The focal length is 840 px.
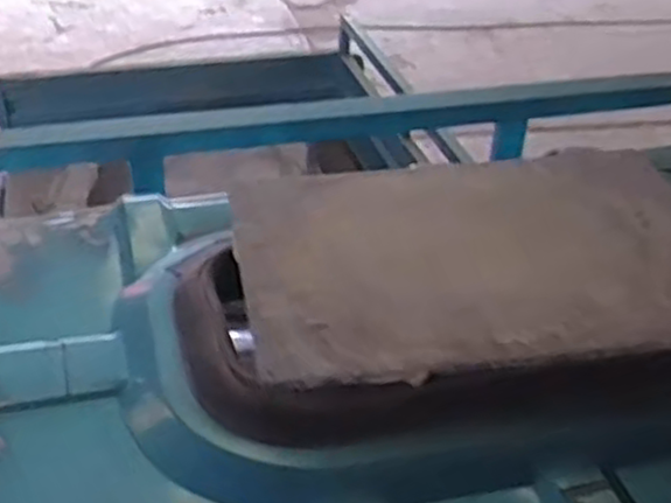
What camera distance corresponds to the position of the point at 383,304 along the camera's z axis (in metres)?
0.677

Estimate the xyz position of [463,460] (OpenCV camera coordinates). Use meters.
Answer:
(0.090, 0.147, 0.588)

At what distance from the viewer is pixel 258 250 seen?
749 millimetres

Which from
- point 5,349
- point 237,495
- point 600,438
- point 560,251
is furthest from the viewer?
point 560,251

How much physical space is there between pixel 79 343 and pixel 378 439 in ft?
0.882

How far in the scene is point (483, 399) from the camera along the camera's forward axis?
2.006ft

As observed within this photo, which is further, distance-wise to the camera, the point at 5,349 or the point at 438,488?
the point at 5,349

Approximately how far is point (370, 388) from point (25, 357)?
0.946ft

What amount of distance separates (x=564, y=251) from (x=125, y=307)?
39.6cm

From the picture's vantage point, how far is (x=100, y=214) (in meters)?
0.878

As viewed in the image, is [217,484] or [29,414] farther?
[29,414]

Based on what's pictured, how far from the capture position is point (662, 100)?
49.09 inches

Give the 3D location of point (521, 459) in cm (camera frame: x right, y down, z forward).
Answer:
(13.2, 14.9, 60.1)

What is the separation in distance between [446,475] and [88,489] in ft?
0.817

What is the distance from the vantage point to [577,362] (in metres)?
0.633

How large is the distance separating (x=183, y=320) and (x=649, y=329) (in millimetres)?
373

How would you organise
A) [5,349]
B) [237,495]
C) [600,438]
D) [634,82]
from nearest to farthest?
1. [237,495]
2. [600,438]
3. [5,349]
4. [634,82]

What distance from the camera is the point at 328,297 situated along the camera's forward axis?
690mm

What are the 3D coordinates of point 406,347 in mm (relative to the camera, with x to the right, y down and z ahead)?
(52, 72, 624)

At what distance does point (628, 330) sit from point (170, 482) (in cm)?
36.5

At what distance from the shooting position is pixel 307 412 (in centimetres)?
59.2

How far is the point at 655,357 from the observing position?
652 mm
